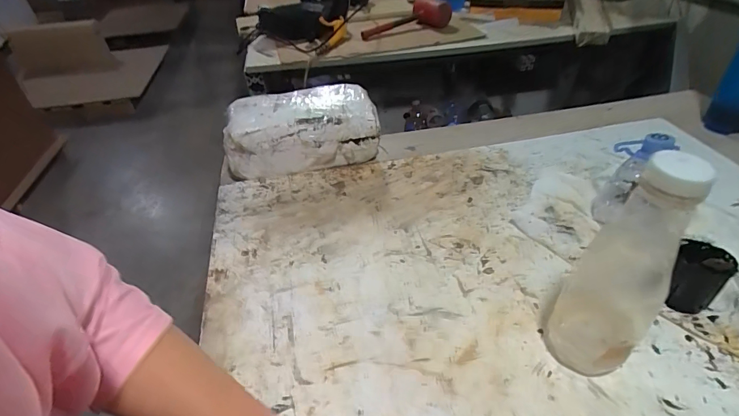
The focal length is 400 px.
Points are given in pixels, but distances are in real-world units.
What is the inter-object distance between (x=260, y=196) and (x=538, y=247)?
0.427 m

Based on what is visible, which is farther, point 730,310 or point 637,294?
point 730,310

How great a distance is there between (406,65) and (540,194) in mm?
883

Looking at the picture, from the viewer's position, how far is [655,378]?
39.9 centimetres

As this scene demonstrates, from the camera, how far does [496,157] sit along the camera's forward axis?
0.711 m

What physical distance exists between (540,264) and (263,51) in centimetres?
120.6

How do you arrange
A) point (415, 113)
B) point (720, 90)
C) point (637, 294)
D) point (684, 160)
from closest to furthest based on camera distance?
point (684, 160) < point (637, 294) < point (720, 90) < point (415, 113)

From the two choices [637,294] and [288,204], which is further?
[288,204]

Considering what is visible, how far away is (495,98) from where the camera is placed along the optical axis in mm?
1780

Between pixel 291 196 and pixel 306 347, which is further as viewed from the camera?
pixel 291 196

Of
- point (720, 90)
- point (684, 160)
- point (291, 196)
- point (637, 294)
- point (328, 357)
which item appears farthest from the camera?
point (720, 90)

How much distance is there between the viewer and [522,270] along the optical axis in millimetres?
510

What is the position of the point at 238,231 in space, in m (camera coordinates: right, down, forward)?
(-0.192, 0.034, 0.590)

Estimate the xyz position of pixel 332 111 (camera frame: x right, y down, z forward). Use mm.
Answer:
(-60, -158, 664)

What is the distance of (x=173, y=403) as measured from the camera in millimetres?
300

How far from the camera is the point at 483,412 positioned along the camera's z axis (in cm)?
37.8

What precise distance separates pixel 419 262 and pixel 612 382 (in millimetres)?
241

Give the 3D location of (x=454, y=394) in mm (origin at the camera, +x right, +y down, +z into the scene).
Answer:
(83, 182, 394)

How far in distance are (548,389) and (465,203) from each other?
29.6 centimetres

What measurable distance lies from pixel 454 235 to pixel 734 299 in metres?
0.321

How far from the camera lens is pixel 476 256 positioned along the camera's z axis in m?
0.533

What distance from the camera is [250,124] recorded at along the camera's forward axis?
64.3cm

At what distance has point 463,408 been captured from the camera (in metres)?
0.381
